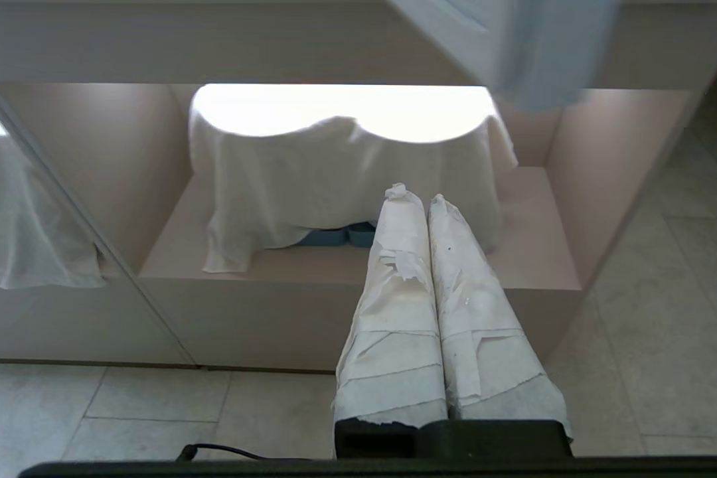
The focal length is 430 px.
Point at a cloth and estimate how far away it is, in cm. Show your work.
Location: (302, 147)
Edges: (211, 179), (511, 152)
Apparent size = sqrt((511 - 211)^2 + (179 - 152)^2) = 301 px
Physical size ≈ 52.1 cm
Distance from the camera = focal length * physical size / apparent size = 430 * 52.1 / 301 = 74.4 cm
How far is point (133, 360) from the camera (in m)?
1.06
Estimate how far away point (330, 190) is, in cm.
73.0
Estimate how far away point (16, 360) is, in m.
1.11
